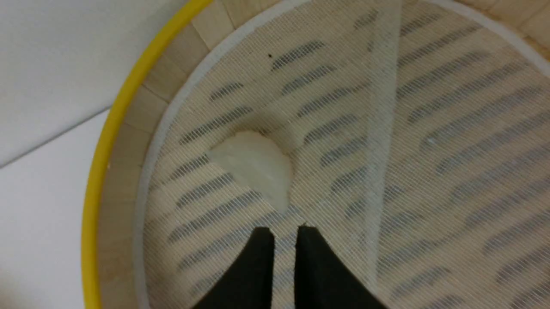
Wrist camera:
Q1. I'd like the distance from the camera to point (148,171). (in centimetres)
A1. 18 cm

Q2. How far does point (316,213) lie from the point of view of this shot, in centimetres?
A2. 18 cm

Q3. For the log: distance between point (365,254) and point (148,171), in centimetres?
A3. 11 cm

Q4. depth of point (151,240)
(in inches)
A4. 7 in

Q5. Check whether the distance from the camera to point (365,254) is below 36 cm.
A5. yes

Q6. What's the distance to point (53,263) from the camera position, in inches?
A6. 9 in

